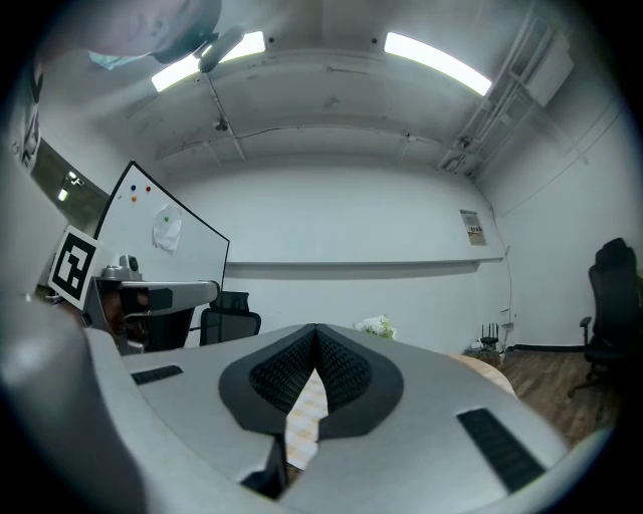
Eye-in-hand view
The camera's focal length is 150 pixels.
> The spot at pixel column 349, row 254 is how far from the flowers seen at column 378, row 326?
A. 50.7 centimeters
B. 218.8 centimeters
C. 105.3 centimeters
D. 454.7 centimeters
C. 105.3 centimeters
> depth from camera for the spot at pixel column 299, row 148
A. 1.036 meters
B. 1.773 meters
B. 1.773 meters
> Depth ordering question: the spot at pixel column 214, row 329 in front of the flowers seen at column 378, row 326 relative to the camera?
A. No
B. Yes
A. No
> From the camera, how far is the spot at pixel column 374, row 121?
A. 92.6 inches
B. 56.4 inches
B. 56.4 inches
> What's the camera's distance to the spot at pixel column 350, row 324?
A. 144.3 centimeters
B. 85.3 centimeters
A. 144.3 centimeters
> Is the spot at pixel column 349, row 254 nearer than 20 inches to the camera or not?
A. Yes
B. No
B. No
